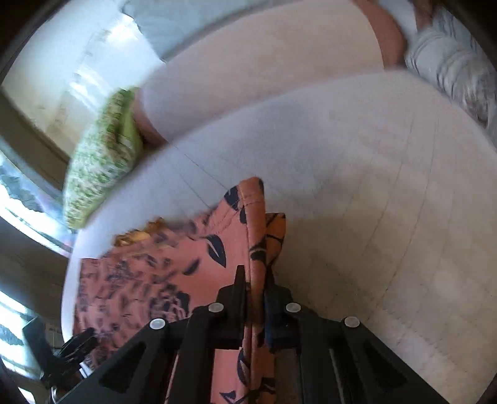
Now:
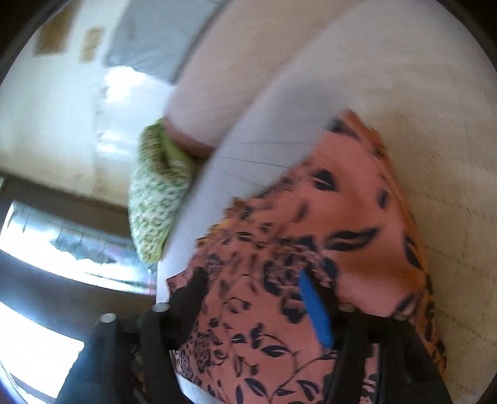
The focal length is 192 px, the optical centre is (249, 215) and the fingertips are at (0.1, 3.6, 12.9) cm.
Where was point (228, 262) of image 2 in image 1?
[134, 277]
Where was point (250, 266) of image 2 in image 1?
[143, 294]
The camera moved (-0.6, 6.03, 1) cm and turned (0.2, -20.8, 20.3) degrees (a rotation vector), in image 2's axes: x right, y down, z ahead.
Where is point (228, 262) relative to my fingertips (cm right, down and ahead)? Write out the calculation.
In image 1: (134, 277)
Lens distortion: too large to triangulate
Depth by eye ≈ 24.9 cm
Right of the camera = (x - centre x) × depth / focal length = (228 - 249) × 24.9 / 192 = -2.7 cm
Down from the camera = (y - centre y) × depth / focal length = (262 - 215) × 24.9 / 192 = 6.1 cm
From the fingertips = (right, down, depth) - fingertips = (-2.7, 6.1, 24.9) - (0.1, 3.6, 12.9) = (-2.8, 2.5, 12.0) cm
Between the fingers? no
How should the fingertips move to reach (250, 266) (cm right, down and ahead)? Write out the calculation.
In image 1: (143, 294)
Lens distortion: too large to triangulate
Depth by eye ≈ 20.6 cm
Right of the camera ≈ 0.2 cm
Down from the camera ≈ 5.7 cm
From the fingertips = (right, down, depth) - fingertips = (0.2, 5.7, 20.6) - (0.1, 3.6, 12.9) = (0.1, 2.1, 7.7) cm
Between the fingers? no
